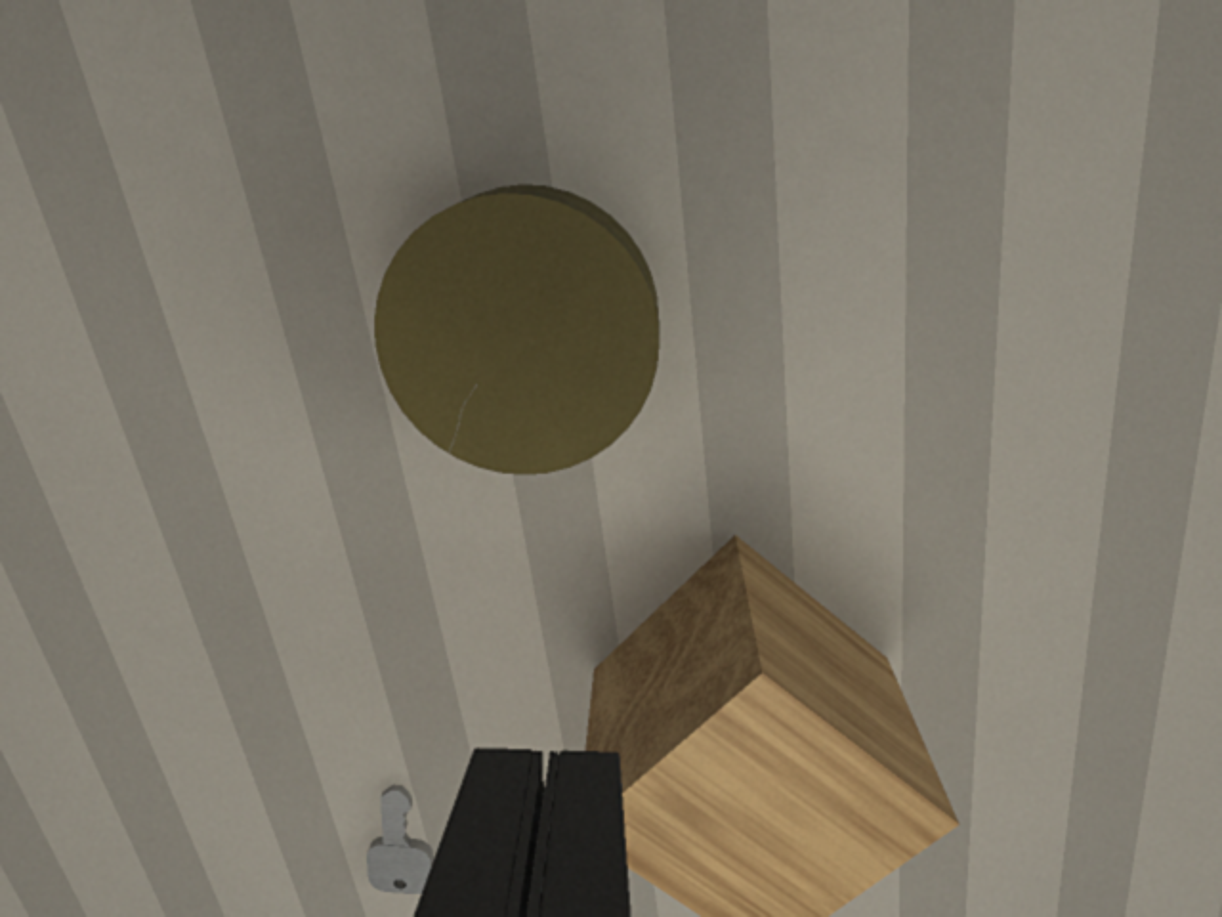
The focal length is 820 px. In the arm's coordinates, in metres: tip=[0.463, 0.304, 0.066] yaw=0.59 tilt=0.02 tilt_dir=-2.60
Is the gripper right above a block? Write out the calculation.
Block: pixel (762, 747)
Going straight down, the gripper lands at: (595, 485)
Error right in the image: about 0.036 m
Error up in the image: about -0.030 m
Image right, in the arm's axes = (cos(yaw), sin(yaw)) = (cos(0.59), sin(0.59)) = (0.831, 0.556)
Image up, in the arm's axes = (-sin(yaw), cos(yaw)) = (-0.556, 0.831)
Move = error right * image right + error up * image up = 0.036 * (0.831, 0.556) + (-0.030) * (-0.556, 0.831) = (0.047, -0.005) m
Target = tip + move = (0.463, 0.304) + (0.047, -0.005) = (0.510, 0.299) m
Length of the move = sqrt(0.047^2 + (-0.005)^2) = 0.047 m
Lined up (within 0.02 m)? 0.047 >= 0.02, so no
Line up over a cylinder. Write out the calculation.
Cylinder: pixel (520, 329)
Going straight down, the gripper lands at: (595, 485)
Error right in the image: about -0.013 m
Error up in the image: about 0.044 m
Image right, in the arm's axes = (cos(yaw), sin(yaw)) = (cos(0.59), sin(0.59)) = (0.831, 0.556)
Image up, in the arm's axes = (-sin(yaw), cos(yaw)) = (-0.556, 0.831)
Move = error right * image right + error up * image up = -0.013 * (0.831, 0.556) + 0.044 * (-0.556, 0.831) = (-0.035, 0.029) m
Target = tip + move = (0.463, 0.304) + (-0.035, 0.029) = (0.428, 0.333) m
Length of the move = sqrt((-0.035)^2 + 0.029^2) = 0.045 m
Lined up before the move (within 0.02 m)? 0.045 >= 0.02, so no
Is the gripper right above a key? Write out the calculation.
Key: pixel (396, 849)
Going straight down, the gripper lands at: (595, 485)
Error right in the image: about -0.059 m
Error up in the image: about -0.118 m
Image right, in the arm's axes = (cos(yaw), sin(yaw)) = (cos(0.59), sin(0.59)) = (0.831, 0.556)
Image up, in the arm's axes = (-sin(yaw), cos(yaw)) = (-0.556, 0.831)
Move = error right * image right + error up * image up = -0.059 * (0.831, 0.556) + (-0.118) * (-0.556, 0.831) = (0.017, -0.131) m
Target = tip + move = (0.463, 0.304) + (0.017, -0.131) = (0.480, 0.173) m
Length of the move = sqrt(0.017^2 + (-0.131)^2) = 0.132 m
Lined up (within 0.02 m)? 0.132 >= 0.02, so no
